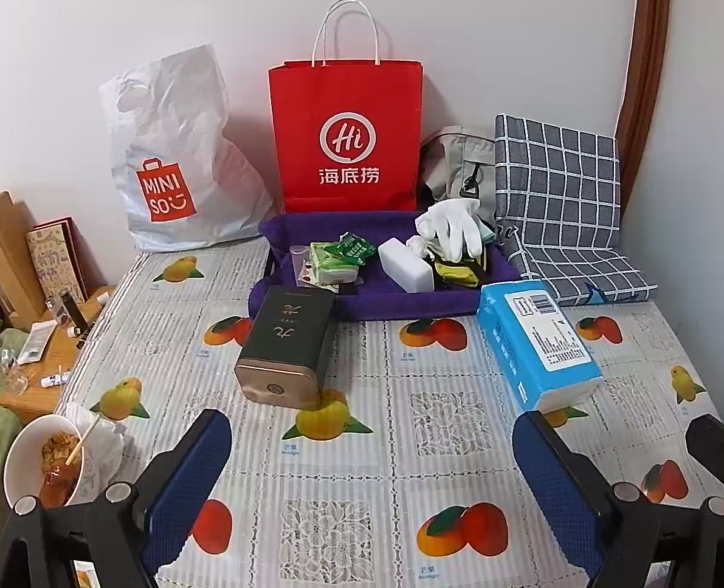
How far does the point at (383, 138) lie from the point of view of this shot?
=> 54.5 centimeters.
Where along the depth axis is the point at (174, 430), counting from the camera?
=> 34.2 centimeters.
what's the real distance the fruit-print table at (439, 497) to the point at (383, 230)
=> 42.5 centimeters.
Depth reading at the point at (113, 207)?
=> 69.1 centimeters.
